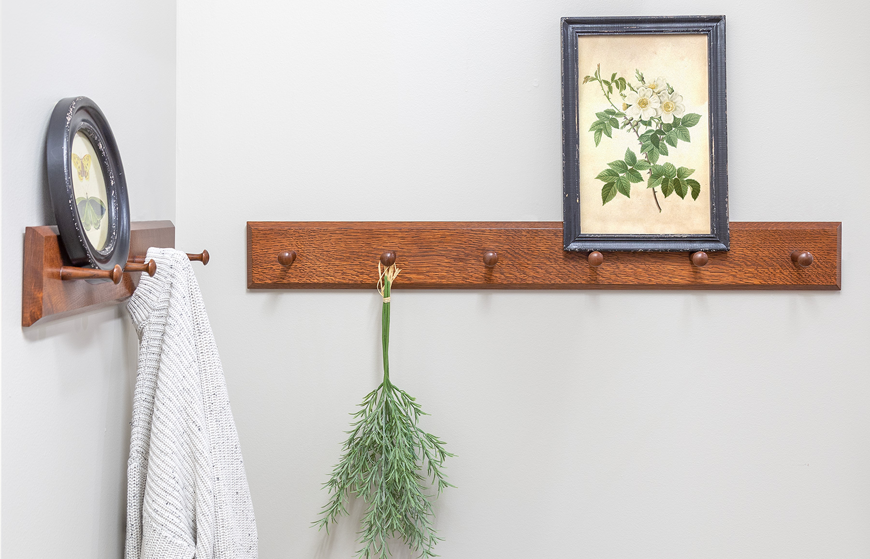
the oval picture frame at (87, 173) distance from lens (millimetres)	771
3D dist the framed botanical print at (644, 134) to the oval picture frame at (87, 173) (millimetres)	797
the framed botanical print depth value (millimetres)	1042
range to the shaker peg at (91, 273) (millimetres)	725
